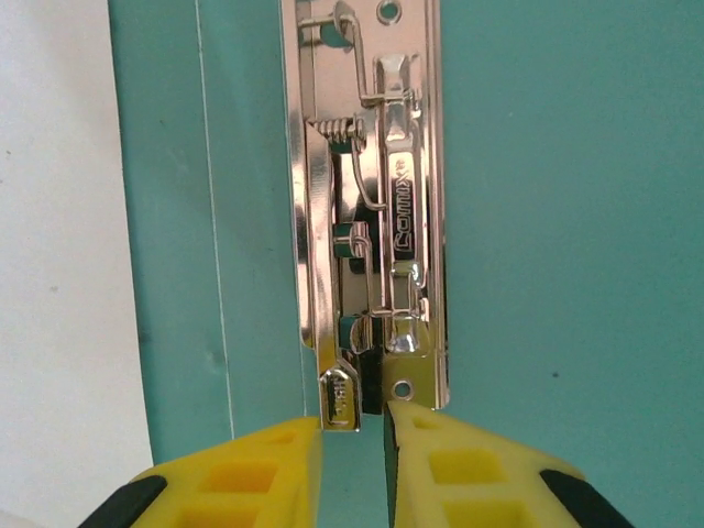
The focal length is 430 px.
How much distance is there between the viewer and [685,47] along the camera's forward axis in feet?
0.318

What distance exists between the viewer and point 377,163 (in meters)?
0.095

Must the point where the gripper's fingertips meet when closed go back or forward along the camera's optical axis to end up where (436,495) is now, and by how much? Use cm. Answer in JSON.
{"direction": "back", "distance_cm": 3.6}

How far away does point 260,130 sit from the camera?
0.336 feet

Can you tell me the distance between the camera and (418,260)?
0.316ft

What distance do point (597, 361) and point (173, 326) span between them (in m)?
0.104

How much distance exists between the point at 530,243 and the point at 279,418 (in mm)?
75

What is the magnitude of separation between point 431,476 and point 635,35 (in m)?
0.104

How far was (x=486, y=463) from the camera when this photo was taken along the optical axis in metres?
0.069

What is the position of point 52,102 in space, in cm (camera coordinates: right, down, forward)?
(-7.2, -4.0, 10.4)

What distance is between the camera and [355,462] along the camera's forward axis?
0.356ft

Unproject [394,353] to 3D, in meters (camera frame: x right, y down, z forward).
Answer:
(0.011, 0.020, 0.099)

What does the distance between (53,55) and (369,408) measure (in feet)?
0.372

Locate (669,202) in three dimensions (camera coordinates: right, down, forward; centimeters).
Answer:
(7.5, -1.4, 10.0)

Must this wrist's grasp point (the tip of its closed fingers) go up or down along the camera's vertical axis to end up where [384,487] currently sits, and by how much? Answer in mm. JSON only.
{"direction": "down", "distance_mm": 21}

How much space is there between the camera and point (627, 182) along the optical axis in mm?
100

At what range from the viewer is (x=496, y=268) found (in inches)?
4.05

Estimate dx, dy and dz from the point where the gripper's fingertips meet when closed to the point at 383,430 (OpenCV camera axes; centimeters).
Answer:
(0.8, 0.6, 1.3)

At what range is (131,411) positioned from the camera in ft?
0.360

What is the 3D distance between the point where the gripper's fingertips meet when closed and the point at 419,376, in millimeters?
19

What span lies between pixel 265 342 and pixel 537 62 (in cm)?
9.2
